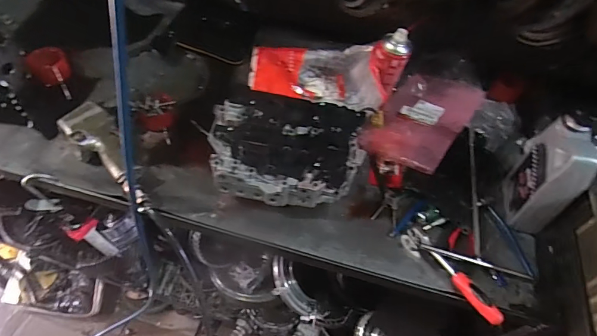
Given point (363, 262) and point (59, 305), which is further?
point (59, 305)

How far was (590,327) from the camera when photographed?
0.563 metres

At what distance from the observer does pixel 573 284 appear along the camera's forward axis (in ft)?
2.024

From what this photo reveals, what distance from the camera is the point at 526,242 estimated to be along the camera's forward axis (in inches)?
28.52

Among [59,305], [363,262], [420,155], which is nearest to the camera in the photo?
[363,262]

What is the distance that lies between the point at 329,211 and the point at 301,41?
53.2cm

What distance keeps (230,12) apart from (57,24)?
0.436 meters

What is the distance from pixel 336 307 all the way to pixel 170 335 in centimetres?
63.9

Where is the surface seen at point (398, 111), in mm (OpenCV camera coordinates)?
(224, -127, 887)

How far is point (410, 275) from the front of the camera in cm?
64.7

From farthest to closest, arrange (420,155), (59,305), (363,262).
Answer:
(59,305), (420,155), (363,262)

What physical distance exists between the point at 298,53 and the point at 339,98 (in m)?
0.185

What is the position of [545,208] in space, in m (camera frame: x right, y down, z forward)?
(0.417, 0.069, 0.670)

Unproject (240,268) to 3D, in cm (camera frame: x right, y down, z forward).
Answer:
(-13.6, 23.6, 93.2)

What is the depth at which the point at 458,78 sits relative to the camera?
0.975m

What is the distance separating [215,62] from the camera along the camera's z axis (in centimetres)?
95.2

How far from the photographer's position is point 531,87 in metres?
0.935

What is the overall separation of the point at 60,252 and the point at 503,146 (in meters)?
1.102

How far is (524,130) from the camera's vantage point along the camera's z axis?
93.9cm

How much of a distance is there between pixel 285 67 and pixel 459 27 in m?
0.422

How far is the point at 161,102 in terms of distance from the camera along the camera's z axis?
778 millimetres

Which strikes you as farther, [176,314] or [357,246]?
[176,314]

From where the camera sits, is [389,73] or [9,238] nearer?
[389,73]
